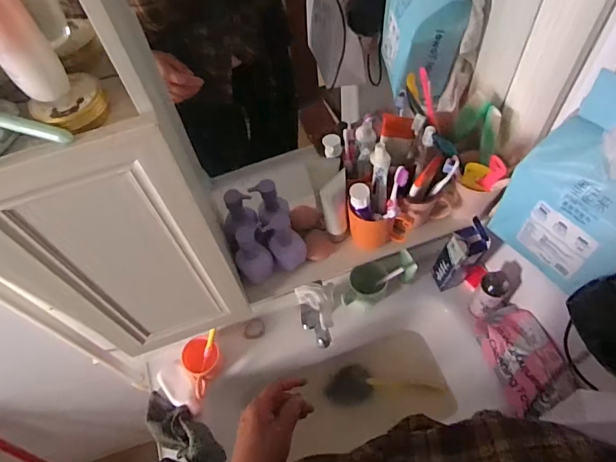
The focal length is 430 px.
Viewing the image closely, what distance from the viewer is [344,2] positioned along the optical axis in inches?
38.52

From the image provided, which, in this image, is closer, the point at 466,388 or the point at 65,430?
the point at 466,388

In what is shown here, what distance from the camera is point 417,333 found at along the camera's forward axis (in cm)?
103.3

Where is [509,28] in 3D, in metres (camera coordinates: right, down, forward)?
(0.300, -0.303, 0.643)

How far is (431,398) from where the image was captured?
100.9 cm

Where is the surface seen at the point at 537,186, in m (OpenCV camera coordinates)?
(0.301, -0.058, 0.564)

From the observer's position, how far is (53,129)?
384 mm

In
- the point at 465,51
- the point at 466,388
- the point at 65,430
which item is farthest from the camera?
the point at 65,430

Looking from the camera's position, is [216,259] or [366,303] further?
[366,303]

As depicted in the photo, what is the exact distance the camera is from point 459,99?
0.809 metres

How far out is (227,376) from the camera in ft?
3.229

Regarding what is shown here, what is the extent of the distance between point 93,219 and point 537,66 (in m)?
0.625

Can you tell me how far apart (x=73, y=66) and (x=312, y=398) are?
865mm

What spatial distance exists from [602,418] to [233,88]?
2.936ft

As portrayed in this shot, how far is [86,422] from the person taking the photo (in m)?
1.458

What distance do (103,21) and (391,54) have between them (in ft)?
2.122

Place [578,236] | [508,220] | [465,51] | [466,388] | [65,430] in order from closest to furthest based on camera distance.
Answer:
[578,236], [508,220], [465,51], [466,388], [65,430]

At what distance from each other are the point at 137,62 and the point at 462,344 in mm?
879

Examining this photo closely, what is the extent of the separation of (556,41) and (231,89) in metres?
0.637

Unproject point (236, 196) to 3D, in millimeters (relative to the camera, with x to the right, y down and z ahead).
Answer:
(-125, -60, 749)

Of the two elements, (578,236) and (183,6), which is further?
(183,6)

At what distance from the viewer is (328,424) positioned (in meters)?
1.036

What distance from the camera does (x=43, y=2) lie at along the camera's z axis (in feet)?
1.387
